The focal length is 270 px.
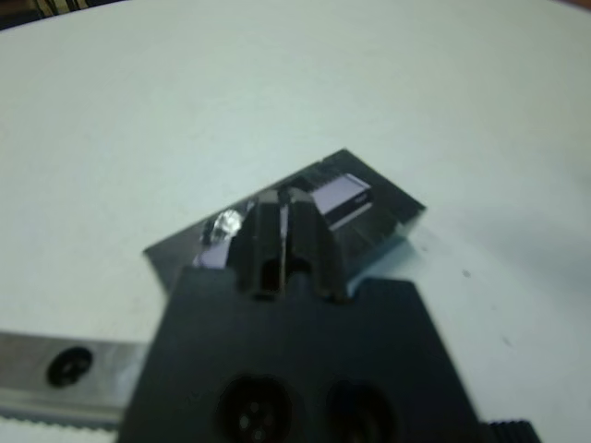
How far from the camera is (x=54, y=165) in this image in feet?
0.597

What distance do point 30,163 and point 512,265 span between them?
0.297 meters

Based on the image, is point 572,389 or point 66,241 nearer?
point 572,389

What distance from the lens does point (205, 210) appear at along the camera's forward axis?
0.155m

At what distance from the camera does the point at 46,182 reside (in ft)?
0.564

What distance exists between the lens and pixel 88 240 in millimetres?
145

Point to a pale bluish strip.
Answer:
[344, 197]

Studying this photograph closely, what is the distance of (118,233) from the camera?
14.7cm

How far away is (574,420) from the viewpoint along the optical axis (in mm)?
91

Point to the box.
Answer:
[391, 238]

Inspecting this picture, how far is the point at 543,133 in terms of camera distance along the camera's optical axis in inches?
7.72

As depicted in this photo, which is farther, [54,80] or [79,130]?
[54,80]

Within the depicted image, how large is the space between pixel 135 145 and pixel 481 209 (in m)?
0.226

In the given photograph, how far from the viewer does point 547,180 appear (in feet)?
0.548

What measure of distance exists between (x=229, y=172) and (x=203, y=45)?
0.700 ft

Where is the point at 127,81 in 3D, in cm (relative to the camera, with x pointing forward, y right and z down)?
(25.2, -14.3, -13.2)

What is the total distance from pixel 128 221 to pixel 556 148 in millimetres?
285

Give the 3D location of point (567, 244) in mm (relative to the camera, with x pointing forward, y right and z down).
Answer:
(137, 149, 11)

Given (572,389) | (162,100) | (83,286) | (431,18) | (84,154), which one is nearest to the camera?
(572,389)
